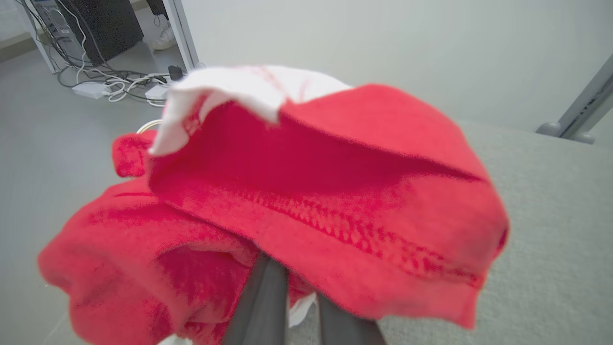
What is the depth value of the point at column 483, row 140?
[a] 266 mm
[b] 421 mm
a

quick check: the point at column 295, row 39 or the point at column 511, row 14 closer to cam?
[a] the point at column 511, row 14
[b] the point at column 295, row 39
a

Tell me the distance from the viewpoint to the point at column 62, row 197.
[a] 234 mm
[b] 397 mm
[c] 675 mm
c

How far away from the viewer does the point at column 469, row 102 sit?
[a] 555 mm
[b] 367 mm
a

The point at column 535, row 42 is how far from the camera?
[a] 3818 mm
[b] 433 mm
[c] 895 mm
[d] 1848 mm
b

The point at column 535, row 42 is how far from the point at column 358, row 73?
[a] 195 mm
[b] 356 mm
b

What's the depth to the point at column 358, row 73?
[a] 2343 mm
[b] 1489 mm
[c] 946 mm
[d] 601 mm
d

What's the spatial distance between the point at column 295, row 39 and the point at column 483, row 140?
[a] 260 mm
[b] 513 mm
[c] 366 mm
b

